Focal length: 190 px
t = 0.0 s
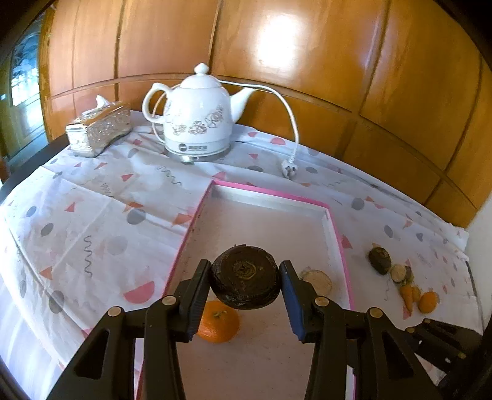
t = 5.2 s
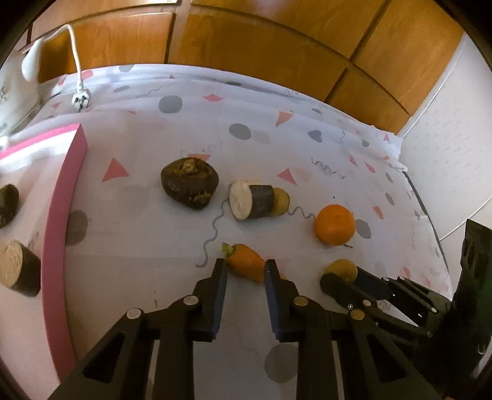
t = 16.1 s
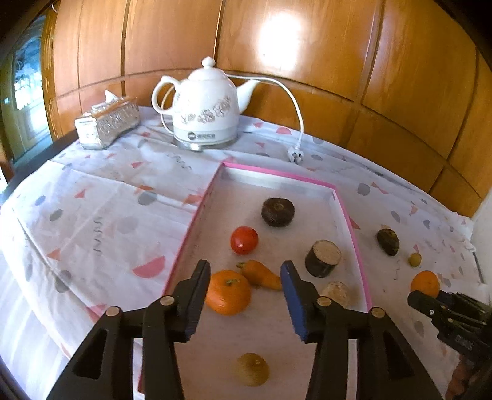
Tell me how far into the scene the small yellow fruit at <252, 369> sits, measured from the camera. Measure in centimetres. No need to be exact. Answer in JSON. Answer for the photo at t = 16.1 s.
{"result_cm": 10}
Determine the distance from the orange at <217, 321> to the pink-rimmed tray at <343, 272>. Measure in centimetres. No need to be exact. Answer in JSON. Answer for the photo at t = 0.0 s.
{"result_cm": 15}
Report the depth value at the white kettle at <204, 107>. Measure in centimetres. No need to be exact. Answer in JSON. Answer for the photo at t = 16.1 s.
{"result_cm": 31}
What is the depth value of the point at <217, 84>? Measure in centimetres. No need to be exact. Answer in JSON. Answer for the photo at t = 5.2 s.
{"result_cm": 28}
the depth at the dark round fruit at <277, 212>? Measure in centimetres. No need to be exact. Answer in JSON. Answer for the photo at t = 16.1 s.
{"result_cm": 22}
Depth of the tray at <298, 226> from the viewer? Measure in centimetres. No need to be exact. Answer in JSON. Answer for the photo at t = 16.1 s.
{"result_cm": 24}
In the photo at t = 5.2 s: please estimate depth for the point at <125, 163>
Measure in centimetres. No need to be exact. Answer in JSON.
{"result_cm": 15}
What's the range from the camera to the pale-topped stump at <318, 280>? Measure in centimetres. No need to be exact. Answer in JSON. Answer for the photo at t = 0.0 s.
{"result_cm": 18}
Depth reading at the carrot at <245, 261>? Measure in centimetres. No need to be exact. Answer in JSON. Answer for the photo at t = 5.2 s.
{"result_cm": 12}
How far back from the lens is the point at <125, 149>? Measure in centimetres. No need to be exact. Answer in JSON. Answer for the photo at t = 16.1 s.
{"result_cm": 35}
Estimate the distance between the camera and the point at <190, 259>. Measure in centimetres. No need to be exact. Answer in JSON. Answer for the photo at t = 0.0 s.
{"result_cm": 20}
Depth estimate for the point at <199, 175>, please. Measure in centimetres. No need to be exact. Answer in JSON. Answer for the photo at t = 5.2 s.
{"result_cm": 14}
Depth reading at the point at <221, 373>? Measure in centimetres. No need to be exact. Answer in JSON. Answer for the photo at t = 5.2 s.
{"result_cm": 9}
